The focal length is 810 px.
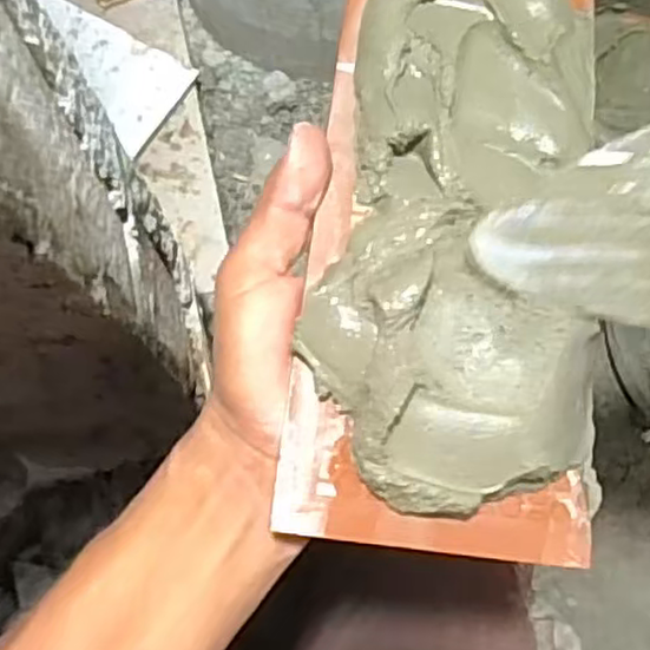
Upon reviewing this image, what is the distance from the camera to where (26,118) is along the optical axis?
0.821ft

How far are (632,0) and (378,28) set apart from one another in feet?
1.827

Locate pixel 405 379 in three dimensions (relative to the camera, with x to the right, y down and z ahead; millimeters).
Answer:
(27, 18, 272)

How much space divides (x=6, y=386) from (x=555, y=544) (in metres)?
0.254

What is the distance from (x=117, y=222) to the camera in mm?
377

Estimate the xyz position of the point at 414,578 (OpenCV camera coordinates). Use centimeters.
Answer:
(6.1, 16.9, 56.7)

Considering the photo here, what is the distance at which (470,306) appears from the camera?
29.3cm

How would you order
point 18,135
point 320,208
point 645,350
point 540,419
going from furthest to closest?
1. point 645,350
2. point 320,208
3. point 540,419
4. point 18,135

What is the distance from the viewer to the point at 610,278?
0.929ft

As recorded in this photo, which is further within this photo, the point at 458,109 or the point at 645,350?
the point at 645,350

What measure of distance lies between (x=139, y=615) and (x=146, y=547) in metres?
0.021

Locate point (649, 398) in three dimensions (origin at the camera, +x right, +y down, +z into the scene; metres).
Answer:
(0.290, 0.064, 0.722)

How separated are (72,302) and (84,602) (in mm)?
101

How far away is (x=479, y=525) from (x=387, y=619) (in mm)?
288

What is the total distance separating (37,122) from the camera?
26.4 centimetres

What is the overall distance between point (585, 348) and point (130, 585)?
18.0 cm

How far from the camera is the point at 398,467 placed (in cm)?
28.0

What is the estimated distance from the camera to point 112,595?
288 mm

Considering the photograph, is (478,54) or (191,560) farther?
(478,54)

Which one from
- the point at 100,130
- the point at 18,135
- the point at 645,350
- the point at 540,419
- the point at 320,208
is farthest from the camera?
the point at 645,350

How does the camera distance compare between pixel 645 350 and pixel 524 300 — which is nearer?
pixel 524 300

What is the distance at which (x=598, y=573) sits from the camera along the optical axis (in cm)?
71.4

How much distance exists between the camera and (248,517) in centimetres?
29.9
